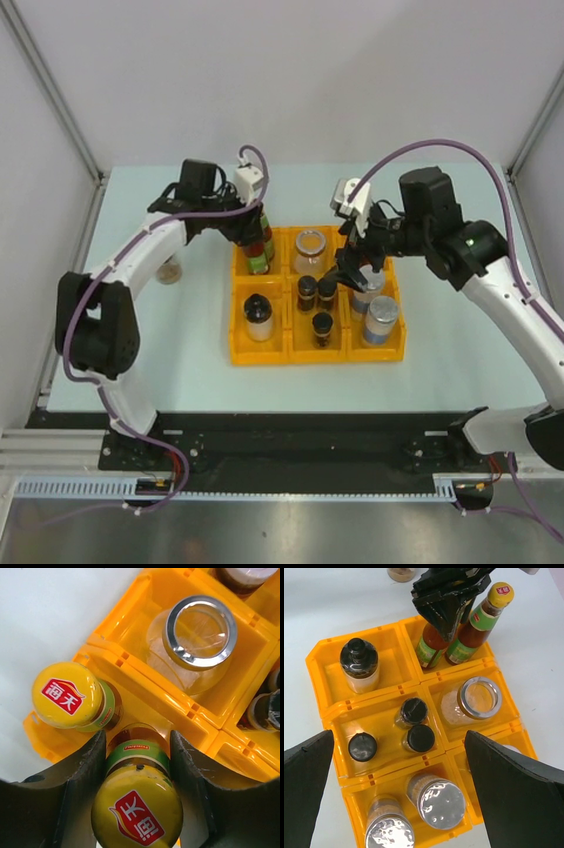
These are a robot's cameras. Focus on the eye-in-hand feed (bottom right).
The gap between the jaw tips and the black-capped jar at [358, 664] is about 21.3 centimeters.
